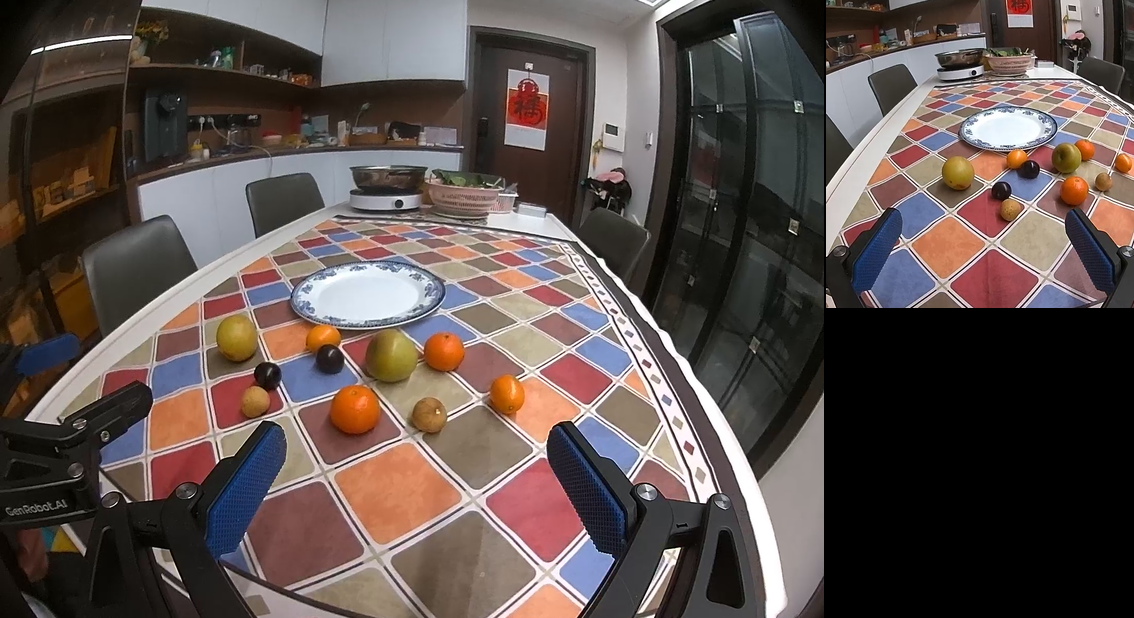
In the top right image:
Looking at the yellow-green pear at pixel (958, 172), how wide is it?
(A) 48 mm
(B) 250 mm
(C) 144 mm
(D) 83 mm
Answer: A
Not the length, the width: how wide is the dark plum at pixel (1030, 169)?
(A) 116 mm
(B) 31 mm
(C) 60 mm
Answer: B
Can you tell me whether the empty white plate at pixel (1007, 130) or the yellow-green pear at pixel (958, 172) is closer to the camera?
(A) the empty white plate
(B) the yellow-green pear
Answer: B
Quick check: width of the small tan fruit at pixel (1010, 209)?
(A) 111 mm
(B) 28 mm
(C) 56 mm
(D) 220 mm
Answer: B
